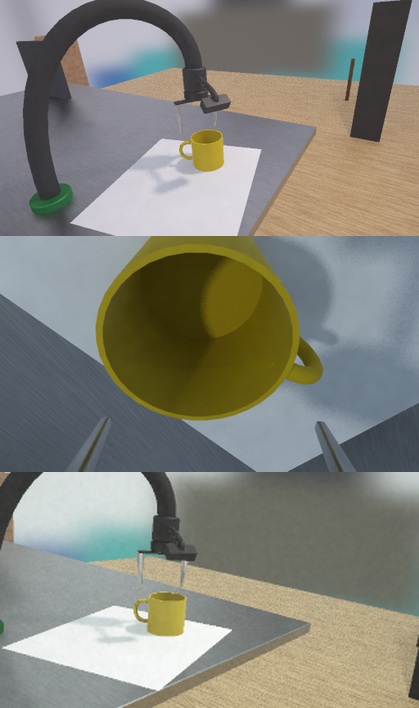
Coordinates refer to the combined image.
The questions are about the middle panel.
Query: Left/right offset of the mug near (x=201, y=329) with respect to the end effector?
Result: left: 1.0 cm
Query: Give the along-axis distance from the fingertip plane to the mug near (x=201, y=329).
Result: 9.2 cm
